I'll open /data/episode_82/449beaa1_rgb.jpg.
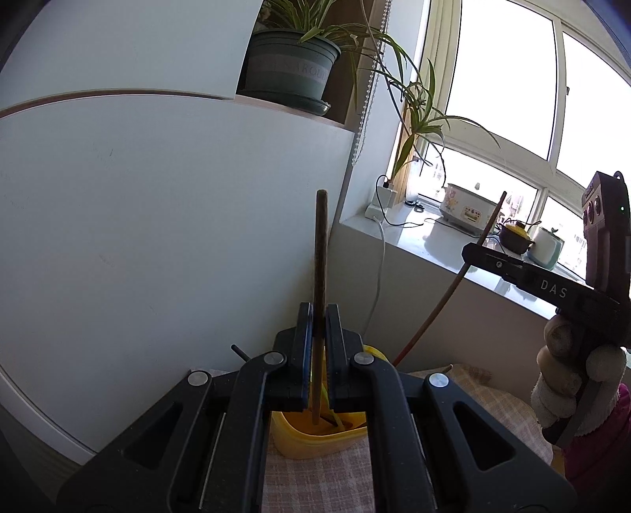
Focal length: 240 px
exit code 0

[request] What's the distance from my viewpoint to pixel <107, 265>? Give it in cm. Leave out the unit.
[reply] 15.2
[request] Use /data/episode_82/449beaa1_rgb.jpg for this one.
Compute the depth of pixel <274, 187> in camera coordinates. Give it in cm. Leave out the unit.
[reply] 31.6
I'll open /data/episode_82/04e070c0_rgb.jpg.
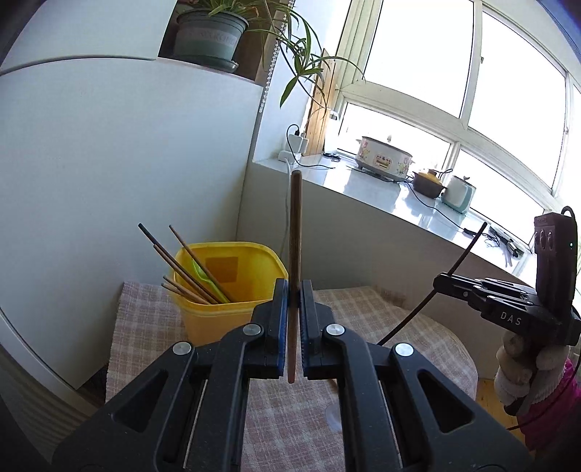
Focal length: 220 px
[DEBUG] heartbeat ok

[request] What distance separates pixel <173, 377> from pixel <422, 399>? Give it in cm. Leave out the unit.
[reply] 7.4
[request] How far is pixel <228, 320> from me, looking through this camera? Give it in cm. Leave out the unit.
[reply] 22.0
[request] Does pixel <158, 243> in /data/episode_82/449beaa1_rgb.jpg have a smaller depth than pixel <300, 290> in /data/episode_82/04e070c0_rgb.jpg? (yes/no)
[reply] no
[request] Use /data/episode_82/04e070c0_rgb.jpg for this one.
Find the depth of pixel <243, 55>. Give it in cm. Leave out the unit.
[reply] 41.8
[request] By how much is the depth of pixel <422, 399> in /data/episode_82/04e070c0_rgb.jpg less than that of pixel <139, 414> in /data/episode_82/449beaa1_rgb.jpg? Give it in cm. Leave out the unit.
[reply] 17.8
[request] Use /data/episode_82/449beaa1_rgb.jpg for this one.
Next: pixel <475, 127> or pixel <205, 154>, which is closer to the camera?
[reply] pixel <205, 154>
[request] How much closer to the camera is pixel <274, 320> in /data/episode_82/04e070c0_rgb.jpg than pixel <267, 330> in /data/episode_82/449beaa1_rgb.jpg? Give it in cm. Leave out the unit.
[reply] 38.7
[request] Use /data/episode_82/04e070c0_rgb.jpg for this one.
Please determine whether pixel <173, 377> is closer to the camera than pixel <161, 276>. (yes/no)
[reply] yes
